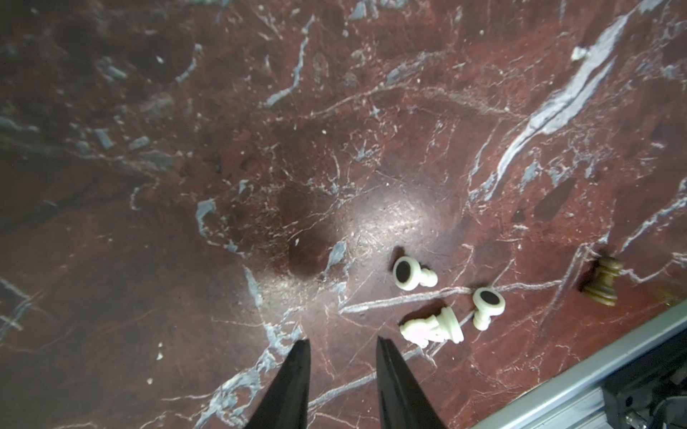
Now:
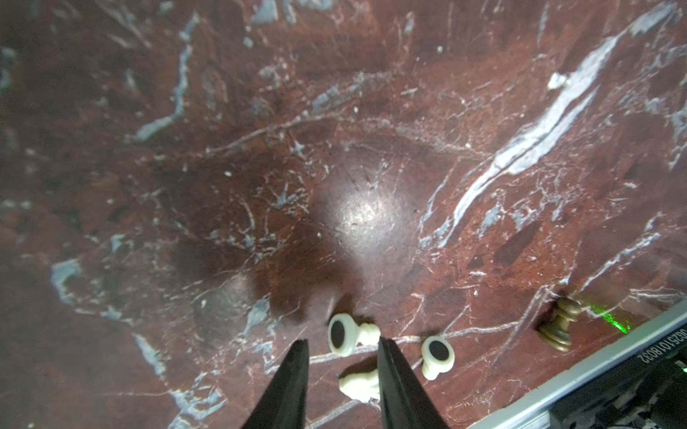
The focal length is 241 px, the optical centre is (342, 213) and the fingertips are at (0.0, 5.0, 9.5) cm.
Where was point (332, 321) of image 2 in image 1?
[396, 264]
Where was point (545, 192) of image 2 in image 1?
[577, 151]
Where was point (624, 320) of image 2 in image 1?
[671, 288]
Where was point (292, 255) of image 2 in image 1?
[366, 202]
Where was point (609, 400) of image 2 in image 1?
[665, 375]
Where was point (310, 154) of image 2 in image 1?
[384, 116]
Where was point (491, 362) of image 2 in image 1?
[538, 323]
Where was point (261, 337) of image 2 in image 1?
[338, 277]
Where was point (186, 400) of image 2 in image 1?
[275, 334]
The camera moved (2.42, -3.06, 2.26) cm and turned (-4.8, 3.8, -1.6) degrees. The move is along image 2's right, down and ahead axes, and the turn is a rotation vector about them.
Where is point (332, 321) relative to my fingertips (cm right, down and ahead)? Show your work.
Match in image 1: (396, 264)
Lens distortion: small
With the camera's turn undone = (396, 264) rotated by (4.8, -3.8, 1.6) degrees = (378, 244)
Shift in y = 244 - 321 = -77 px
Pixels from centre = 244 - 213 = 31 px
Depth = (focal length * move down - pixels from centre * move ahead) / shift = (241 * (-3.06) - 31 * 2.26) / (-77) = (-737.46 - 70.06) / (-77) = -807.52 / (-77) = 10.5 cm
Right of the camera ~ -0.4 cm
Down from the camera ~ 4.4 cm
Offset = (right, down, depth) - fingertips = (-0.4, 4.4, 10.5) - (0.0, 5.0, 9.5) = (-0.4, -0.6, 1.0) cm
If I closed now, would that point be between the fingertips? maybe
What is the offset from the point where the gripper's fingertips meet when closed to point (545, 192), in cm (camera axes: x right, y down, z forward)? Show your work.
Match in image 1: (577, 151)
Lens distortion: small
With the camera's turn undone = (577, 151) rotated by (4.8, -3.8, 1.6) degrees = (554, 140)
Shift in y = 140 - 192 = -52 px
Pixels from centre = 140 - 213 = -73 px
Depth = (focal length * move down - pixels from centre * move ahead) / shift = (241 * (-3.06) - (-73) * 2.26) / (-52) = (-737.46 - (-164.98)) / (-52) = -572.48 / (-52) = 11.0 cm
Right of the camera = (x - centre x) * depth / focal length = (545 - 342) * 11.0 / 241 = 9.3 cm
Down from the camera = (y - centre y) * depth / focal length = (192 - 213) * 11.0 / 241 = -1.0 cm
Offset = (right, down, depth) - fingertips = (9.3, -1.0, 11.0) - (0.0, 5.0, 9.5) = (9.3, -6.0, 1.5) cm
If I closed now, would that point be between the fingertips? no
